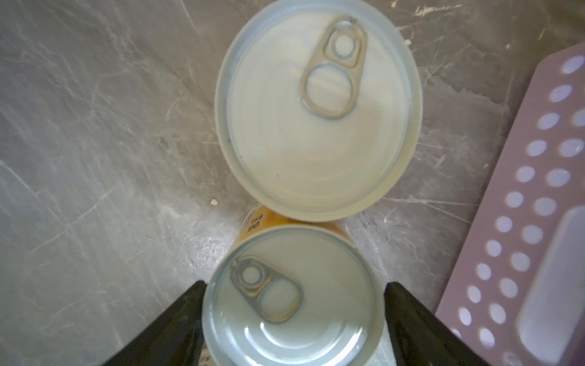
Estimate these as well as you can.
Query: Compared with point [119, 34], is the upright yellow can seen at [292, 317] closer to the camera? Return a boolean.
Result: true
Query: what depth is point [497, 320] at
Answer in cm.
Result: 11.6 centimeters
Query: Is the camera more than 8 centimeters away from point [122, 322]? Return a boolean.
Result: true
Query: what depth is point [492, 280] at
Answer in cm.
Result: 12.4 centimeters
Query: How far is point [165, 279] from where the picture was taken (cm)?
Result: 14.5 centimeters
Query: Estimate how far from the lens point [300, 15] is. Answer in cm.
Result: 7.1 centimeters
